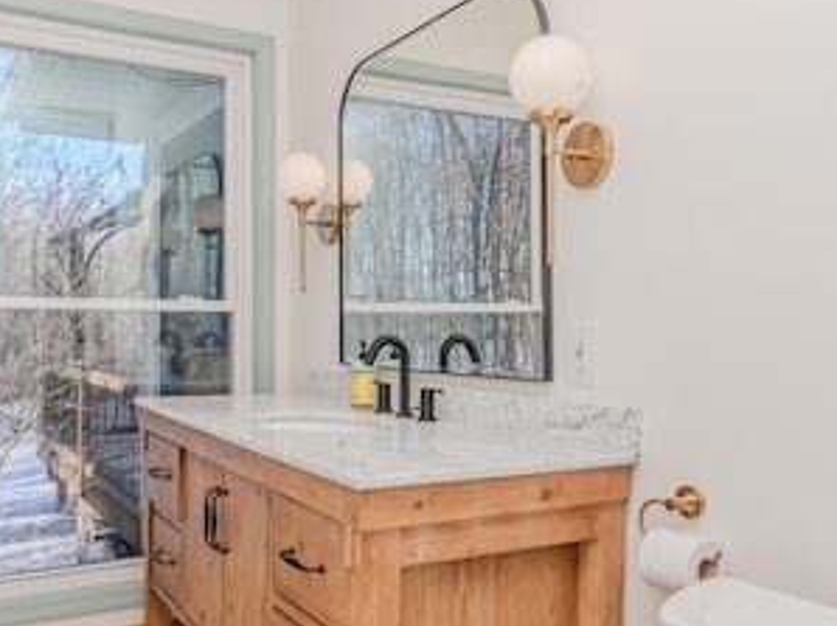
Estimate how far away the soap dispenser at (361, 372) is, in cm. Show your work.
Opposite edges: (365, 343), (363, 409)
True span ≈ 18.0 cm
Apparent span = √((365 − 363)² + (409 − 343)²) = 66 px
Focal length ≈ 880 px
Distance from the camera = focal length × true span ÷ apparent span = 880 × 18.0 ÷ 66 = 240.0 cm
